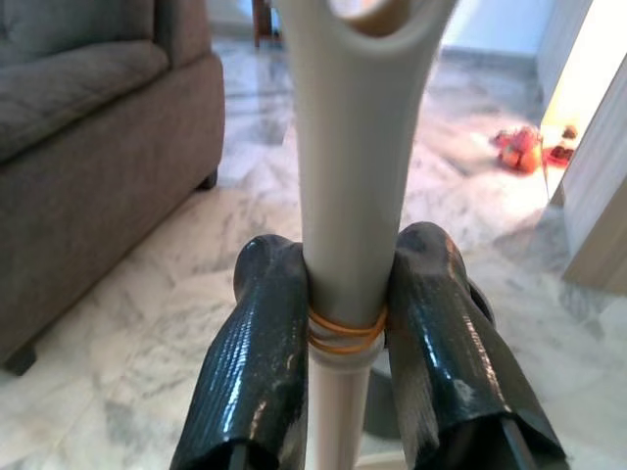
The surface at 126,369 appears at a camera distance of 867mm.
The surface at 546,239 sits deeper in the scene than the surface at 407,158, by 1144mm.
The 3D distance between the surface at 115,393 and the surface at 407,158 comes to 944mm.
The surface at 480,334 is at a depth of 63mm.
